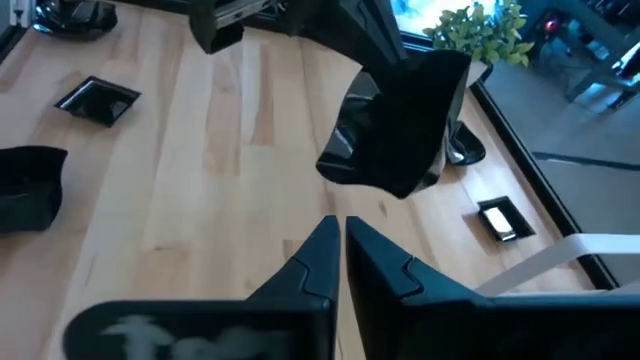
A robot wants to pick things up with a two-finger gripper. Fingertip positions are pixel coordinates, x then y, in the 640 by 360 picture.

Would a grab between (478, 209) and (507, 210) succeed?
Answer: No

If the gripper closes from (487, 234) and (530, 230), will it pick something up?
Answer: Yes

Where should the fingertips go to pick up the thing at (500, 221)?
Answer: [[479, 198], [512, 248]]

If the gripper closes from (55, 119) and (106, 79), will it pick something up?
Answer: Yes

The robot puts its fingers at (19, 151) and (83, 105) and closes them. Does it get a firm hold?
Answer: No

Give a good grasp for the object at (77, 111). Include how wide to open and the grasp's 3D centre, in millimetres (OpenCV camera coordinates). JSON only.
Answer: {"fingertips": [[59, 97], [143, 111]], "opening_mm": 89, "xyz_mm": [-251, -86, 377]}

